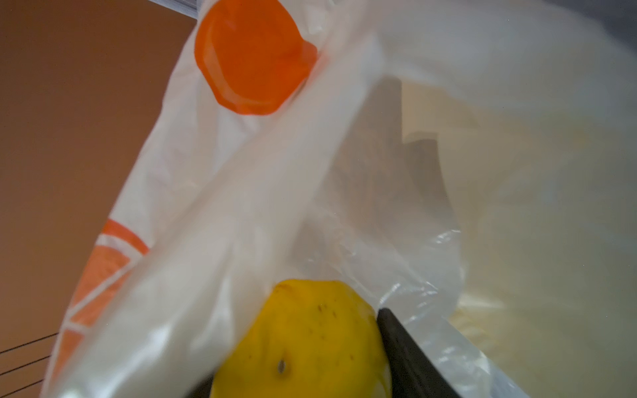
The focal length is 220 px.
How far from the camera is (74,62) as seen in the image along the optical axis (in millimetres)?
396

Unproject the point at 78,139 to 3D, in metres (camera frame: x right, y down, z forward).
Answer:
(-0.429, -0.094, 0.408)

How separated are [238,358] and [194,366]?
12mm

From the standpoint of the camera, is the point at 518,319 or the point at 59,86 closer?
the point at 518,319

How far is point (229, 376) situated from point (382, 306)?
0.134 m

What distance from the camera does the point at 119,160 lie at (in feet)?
1.474

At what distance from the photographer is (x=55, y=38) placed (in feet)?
1.245

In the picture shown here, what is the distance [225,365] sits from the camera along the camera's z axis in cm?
7.1

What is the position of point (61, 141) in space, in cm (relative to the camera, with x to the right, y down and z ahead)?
(-44.4, -8.8, 39.5)

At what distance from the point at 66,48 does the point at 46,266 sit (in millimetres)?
360

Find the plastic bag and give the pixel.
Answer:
(241, 192)

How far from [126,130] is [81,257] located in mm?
245

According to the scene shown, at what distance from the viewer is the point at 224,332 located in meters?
0.081

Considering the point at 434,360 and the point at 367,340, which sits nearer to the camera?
the point at 367,340

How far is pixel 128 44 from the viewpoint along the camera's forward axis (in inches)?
17.37

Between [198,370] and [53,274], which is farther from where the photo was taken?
[53,274]

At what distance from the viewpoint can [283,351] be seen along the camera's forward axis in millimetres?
66

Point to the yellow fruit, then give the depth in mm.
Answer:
[303,337], 68 mm

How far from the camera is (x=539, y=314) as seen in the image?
118 millimetres
